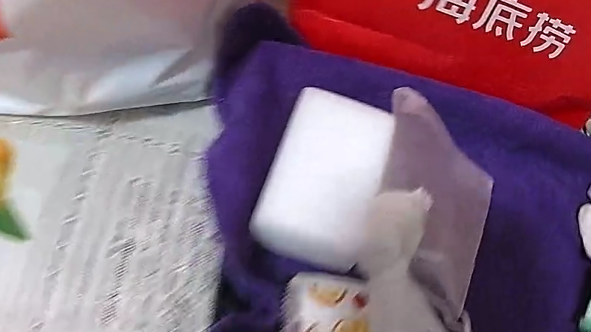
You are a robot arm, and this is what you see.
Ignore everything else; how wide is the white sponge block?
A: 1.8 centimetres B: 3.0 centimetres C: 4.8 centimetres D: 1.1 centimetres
C
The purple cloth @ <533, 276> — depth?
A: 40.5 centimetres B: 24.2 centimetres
B
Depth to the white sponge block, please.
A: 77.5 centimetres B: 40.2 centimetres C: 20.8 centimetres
C
